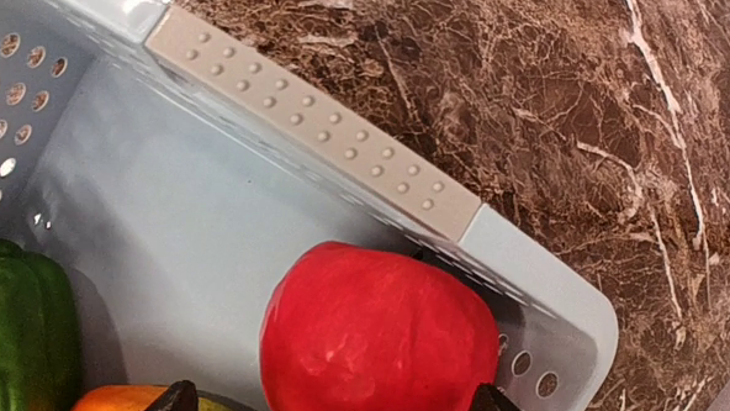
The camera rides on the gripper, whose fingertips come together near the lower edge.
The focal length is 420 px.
**Where is the red ball left-right relative to the gripper fingers, and how far?**
Right 12 mm.

**Up or down in my own frame, to aim at the red ball?**
Up.

